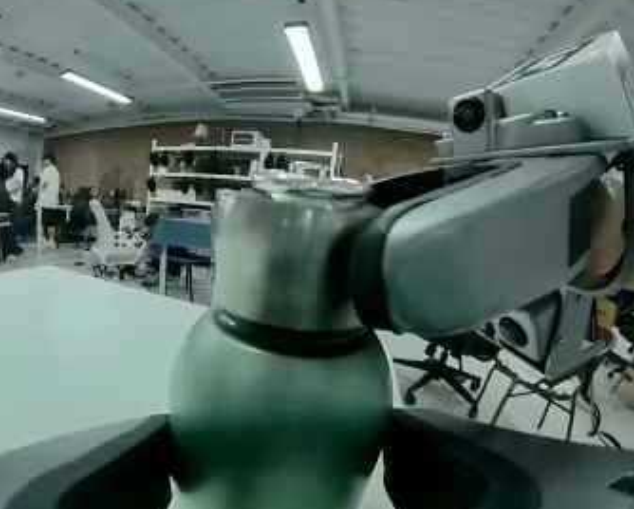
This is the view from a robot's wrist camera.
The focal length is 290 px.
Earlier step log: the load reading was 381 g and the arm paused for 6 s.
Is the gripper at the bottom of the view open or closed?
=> The gripper is closed around the object between its fingers.
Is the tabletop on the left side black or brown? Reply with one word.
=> White
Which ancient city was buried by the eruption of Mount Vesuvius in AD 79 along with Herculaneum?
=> Pompeii was buried along with Herculaneum.
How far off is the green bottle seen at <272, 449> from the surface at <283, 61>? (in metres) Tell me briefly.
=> 4.10 m or so.
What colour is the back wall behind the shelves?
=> The back wall is brown.
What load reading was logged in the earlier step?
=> It was 381 g.
